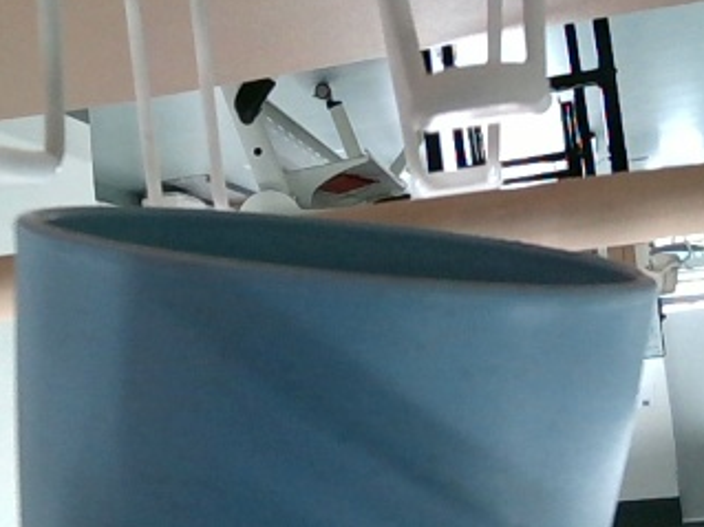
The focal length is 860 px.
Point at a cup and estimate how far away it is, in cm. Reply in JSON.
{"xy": [325, 448], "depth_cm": 7.6}
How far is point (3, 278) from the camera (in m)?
0.171
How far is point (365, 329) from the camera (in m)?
0.073
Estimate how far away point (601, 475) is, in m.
0.091
